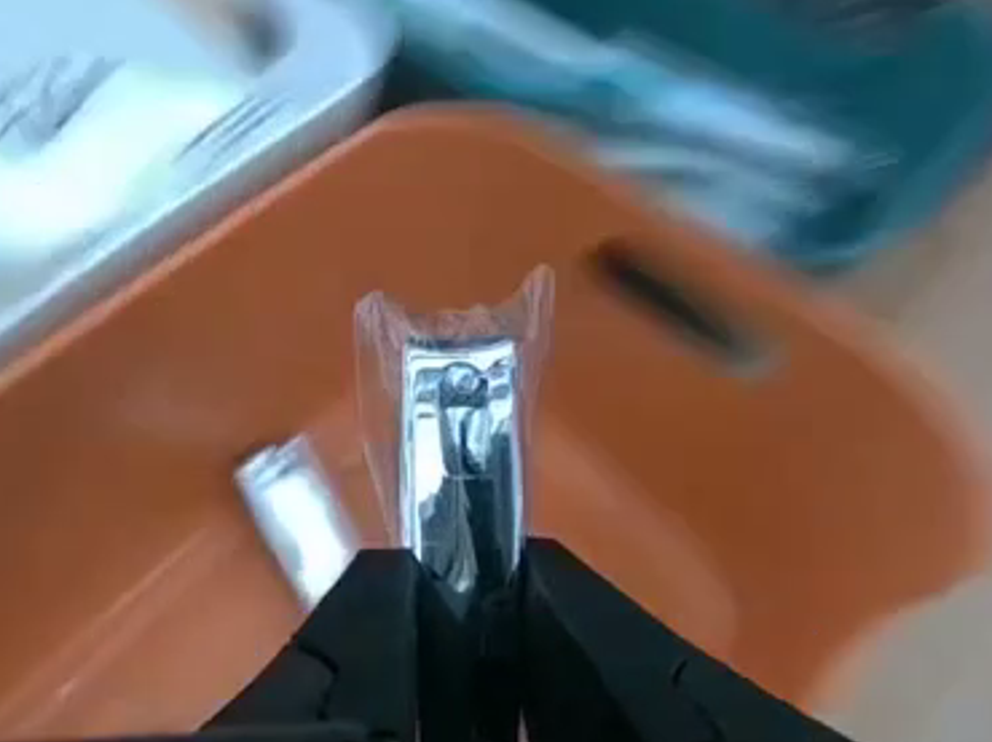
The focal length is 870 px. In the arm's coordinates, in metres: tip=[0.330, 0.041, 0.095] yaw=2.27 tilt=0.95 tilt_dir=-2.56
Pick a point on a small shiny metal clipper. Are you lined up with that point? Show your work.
Small shiny metal clipper: pixel (451, 451)
Where the gripper would land if lowered vertically: (471, 570)
Error right in the image ≈ -0.006 m
Error up in the image ≈ 0.007 m
Image right, in the arm's axes = (cos(yaw), sin(yaw)) = (cos(2.27), sin(2.27)) = (-0.644, 0.765)
Image up, in the arm's axes = (-sin(yaw), cos(yaw)) = (-0.765, -0.644)
Move = error right × image right + error up × image up = -0.006 × (-0.644, 0.765) + 0.007 × (-0.765, -0.644) = (-0.001, -0.009) m
Goal = tip + move = (0.330, 0.041) + (-0.001, -0.009) = (0.329, 0.032) m
Length of the move = √((-0.001)² + (-0.009)²) = 0.009 m
Lined up (within 0.02 m)? 0.009 < 0.02, so yes
